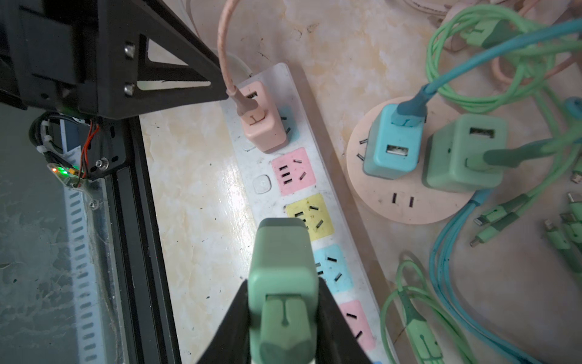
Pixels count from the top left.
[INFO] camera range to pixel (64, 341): 24.9 centimeters
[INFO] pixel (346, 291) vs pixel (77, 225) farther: Pixel (77, 225)
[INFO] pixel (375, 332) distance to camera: 15.7 centimeters
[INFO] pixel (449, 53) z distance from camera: 19.8 centimeters
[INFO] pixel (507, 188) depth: 17.4 centimeters
